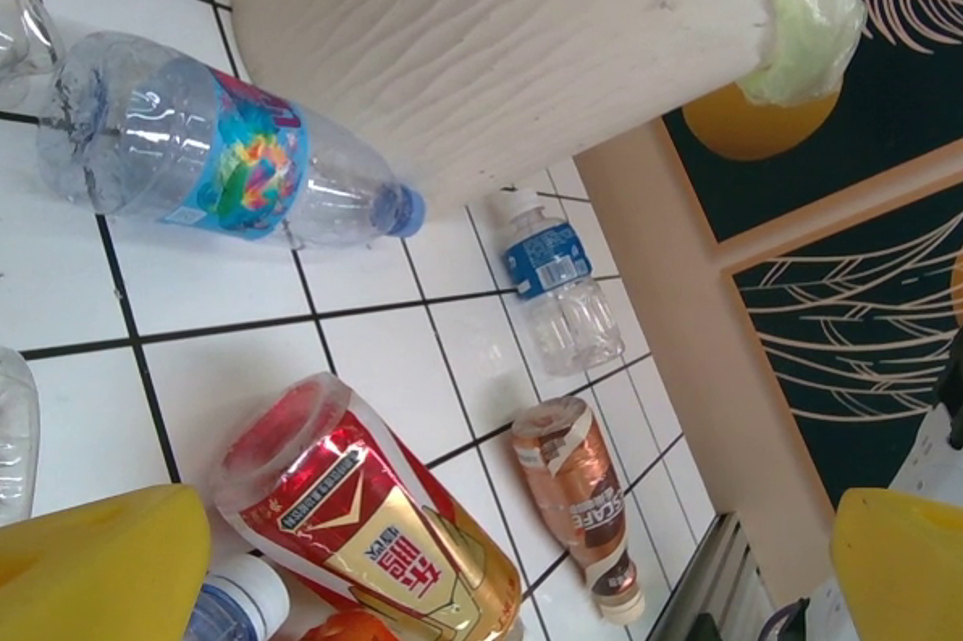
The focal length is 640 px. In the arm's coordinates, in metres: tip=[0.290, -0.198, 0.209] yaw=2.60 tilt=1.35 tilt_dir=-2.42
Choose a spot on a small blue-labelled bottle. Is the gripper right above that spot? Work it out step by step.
Small blue-labelled bottle: at (555, 284)
Spot straight below the gripper: below the picture
Gap right in the picture ≈ 0.250 m
Gap up in the picture ≈ 0.306 m
Picture right, in the arm's axes = (cos(yaw), sin(yaw)) = (cos(2.60), sin(2.60)) = (-0.857, 0.516)
Picture up, in the arm's axes = (-sin(yaw), cos(yaw)) = (-0.516, -0.857)
Move = gap right × picture right + gap up × picture up = 0.250 × (-0.857, 0.516) + 0.306 × (-0.516, -0.857) = (-0.372, -0.133) m
Goal = tip + move = (0.290, -0.198) + (-0.372, -0.133) = (-0.082, -0.331) m
Distance to move = √((-0.372)² + (-0.133)²) = 0.395 m
Lined up (within 0.02 m)? 0.395 ≥ 0.02, so no
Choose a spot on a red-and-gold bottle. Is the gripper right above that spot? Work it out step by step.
Red-and-gold bottle: at (369, 515)
Spot straight below the gripper: below the picture
Gap right in the picture ≈ 0.084 m
Gap up in the picture ≈ 0.060 m
Picture right, in the arm's axes = (cos(yaw), sin(yaw)) = (cos(2.60), sin(2.60)) = (-0.857, 0.516)
Picture up, in the arm's axes = (-sin(yaw), cos(yaw)) = (-0.516, -0.857)
Move = gap right × picture right + gap up × picture up = 0.084 × (-0.857, 0.516) + 0.060 × (-0.516, -0.857) = (-0.103, -0.008) m
Goal = tip + move = (0.290, -0.198) + (-0.103, -0.008) = (0.187, -0.206) m
Distance to move = √((-0.103)² + (-0.008)²) = 0.103 m
Lined up (within 0.02 m)? 0.103 ≥ 0.02, so no
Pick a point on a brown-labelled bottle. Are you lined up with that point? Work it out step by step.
Brown-labelled bottle: at (579, 502)
Spot straight below the gripper: below the picture
Gap right in the picture ≈ 0.276 m
Gap up in the picture ≈ 0.136 m
Picture right, in the arm's axes = (cos(yaw), sin(yaw)) = (cos(2.60), sin(2.60)) = (-0.857, 0.516)
Picture up, in the arm's axes = (-sin(yaw), cos(yaw)) = (-0.516, -0.857)
Move = gap right × picture right + gap up × picture up = 0.276 × (-0.857, 0.516) + 0.136 × (-0.516, -0.857) = (-0.307, 0.026) m
Goal = tip + move = (0.290, -0.198) + (-0.307, 0.026) = (-0.017, -0.172) m
Distance to move = √((-0.307)² + 0.026²) = 0.308 m
Lined up (within 0.02 m)? 0.308 ≥ 0.02, so no
